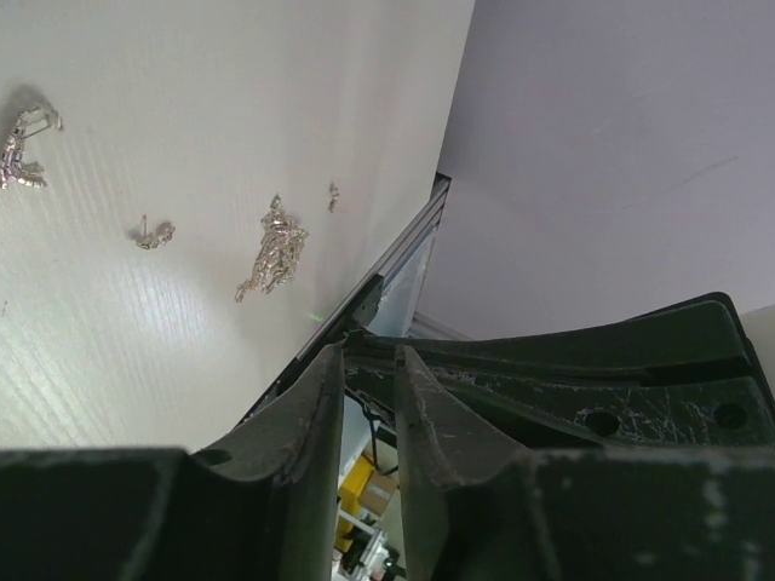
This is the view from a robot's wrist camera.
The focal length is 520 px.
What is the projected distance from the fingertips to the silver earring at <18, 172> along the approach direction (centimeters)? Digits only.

6.3

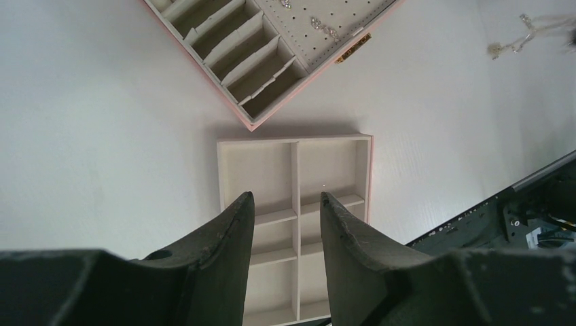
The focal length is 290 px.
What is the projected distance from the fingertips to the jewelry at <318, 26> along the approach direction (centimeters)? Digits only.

15.4

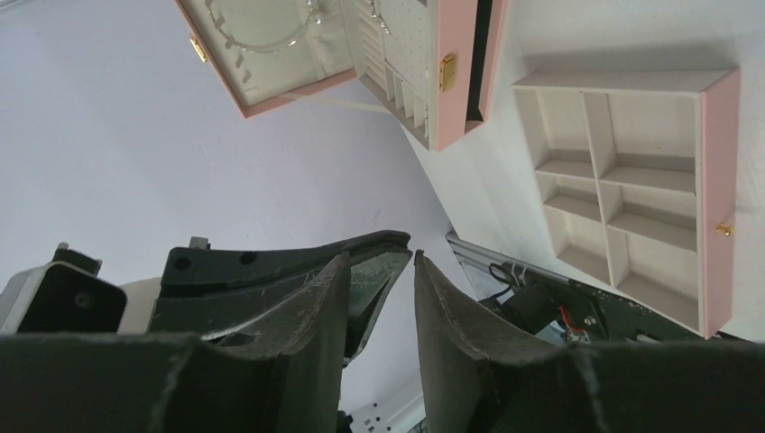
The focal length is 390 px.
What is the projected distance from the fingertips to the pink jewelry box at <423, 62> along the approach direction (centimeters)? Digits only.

26.2

